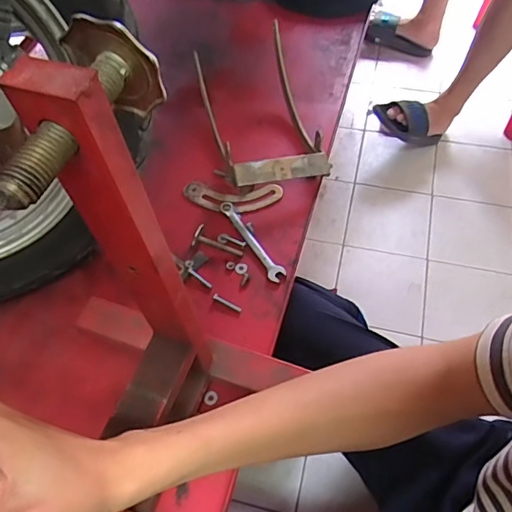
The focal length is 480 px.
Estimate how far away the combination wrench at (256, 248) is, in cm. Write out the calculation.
Opposite edges: (220, 206), (280, 281)
Physical size across the view ≈ 12.0 cm
Apparent size = √((280 − 220)² + (281 − 206)²) = 96 px
Depth = focal length × physical size ÷ apparent size = 480 × 12.0 ÷ 96 = 60.0 cm
